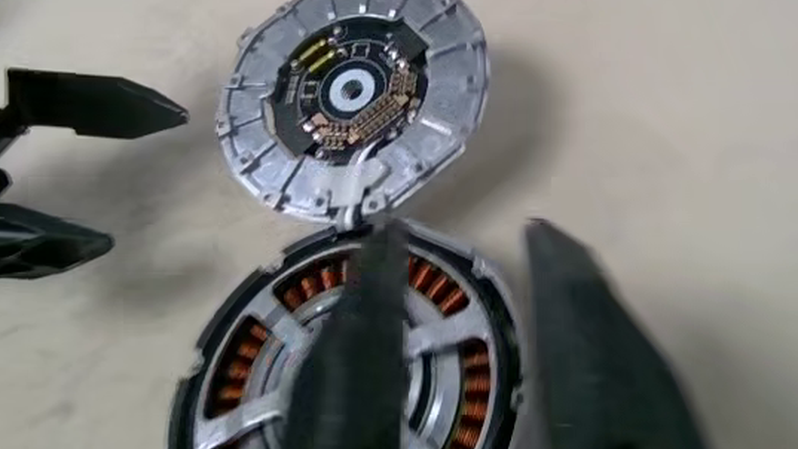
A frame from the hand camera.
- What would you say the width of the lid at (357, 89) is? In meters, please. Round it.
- 0.08 m
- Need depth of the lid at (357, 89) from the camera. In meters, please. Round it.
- 0.17 m
